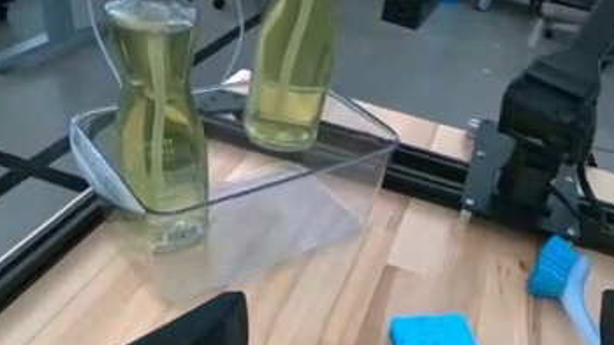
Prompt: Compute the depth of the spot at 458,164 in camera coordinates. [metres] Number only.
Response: 0.637

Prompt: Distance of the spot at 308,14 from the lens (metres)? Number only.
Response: 0.443

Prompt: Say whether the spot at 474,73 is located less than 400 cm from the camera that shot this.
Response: yes

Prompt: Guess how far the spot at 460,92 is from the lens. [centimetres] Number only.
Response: 292.5

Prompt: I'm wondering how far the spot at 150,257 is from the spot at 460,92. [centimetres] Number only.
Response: 270.1

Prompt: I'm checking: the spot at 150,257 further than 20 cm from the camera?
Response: yes

